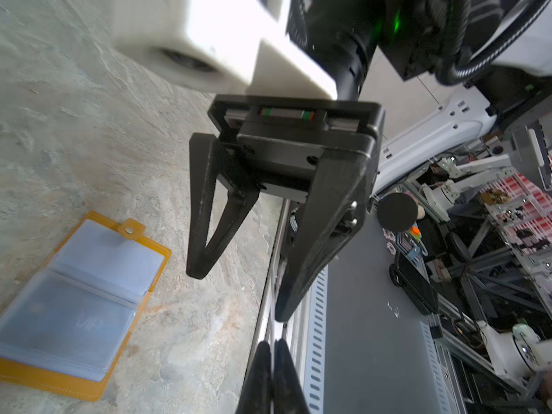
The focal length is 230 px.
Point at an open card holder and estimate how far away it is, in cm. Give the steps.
Pixel: (41, 380)
Edge pixels: (30, 279), (118, 358)
Size in the image = sqrt((118 - 30)^2 + (358 - 279)^2) = 118 px
Real size: about 10.9 cm
Distance = focal length * real size / size in the image = 230 * 10.9 / 118 = 21.2 cm
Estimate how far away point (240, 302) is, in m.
0.346
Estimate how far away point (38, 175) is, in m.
0.271
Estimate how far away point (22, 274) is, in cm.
22.4
